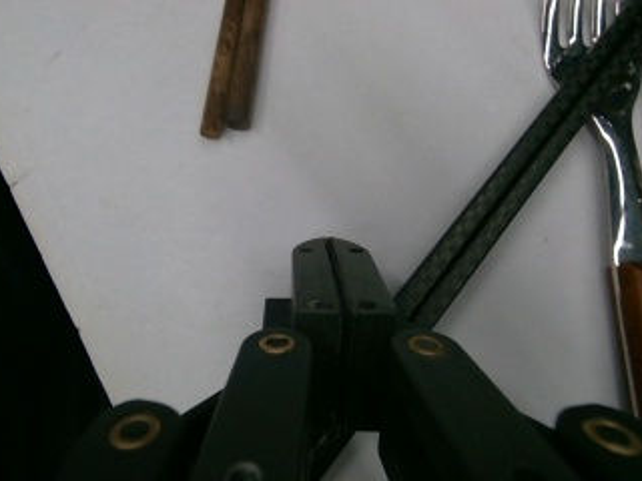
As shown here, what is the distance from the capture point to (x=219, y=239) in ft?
0.384

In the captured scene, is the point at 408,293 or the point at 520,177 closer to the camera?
the point at 408,293

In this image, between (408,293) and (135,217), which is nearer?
(408,293)

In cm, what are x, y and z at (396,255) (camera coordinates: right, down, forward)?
(1.9, 0.4, 11.5)

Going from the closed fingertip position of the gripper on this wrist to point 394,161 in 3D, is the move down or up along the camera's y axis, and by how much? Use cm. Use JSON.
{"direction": "up", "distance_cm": 2.8}

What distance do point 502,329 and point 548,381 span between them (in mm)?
15

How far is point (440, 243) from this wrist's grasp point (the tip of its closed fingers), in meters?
0.032

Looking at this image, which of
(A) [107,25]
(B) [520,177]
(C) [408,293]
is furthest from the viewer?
(A) [107,25]

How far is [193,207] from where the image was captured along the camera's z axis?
0.120 meters

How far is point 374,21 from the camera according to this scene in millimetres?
136

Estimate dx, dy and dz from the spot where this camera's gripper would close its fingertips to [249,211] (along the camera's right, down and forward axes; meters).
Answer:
(-0.018, -0.015, 0.006)

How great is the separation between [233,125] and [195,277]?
0.147 feet

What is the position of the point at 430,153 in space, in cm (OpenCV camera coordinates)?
(3.0, -2.4, 12.3)

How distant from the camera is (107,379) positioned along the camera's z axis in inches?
4.19

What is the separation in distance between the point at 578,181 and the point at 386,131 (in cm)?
5.1

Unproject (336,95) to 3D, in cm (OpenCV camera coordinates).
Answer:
(0.4, -4.3, 12.9)

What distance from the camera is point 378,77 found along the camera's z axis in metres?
0.130

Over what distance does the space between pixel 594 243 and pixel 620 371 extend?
31 mm

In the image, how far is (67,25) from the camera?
0.140m

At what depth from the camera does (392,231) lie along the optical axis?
11.7 centimetres

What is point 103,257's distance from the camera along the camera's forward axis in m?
0.116

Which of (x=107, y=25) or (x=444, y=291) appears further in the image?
(x=107, y=25)

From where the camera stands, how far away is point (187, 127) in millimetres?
127

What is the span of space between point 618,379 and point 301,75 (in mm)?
113

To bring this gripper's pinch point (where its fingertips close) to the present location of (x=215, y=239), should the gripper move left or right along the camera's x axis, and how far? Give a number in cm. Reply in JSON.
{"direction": "left", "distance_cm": 2.7}

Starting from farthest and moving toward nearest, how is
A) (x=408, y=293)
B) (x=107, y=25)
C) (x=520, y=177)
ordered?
1. (x=107, y=25)
2. (x=520, y=177)
3. (x=408, y=293)
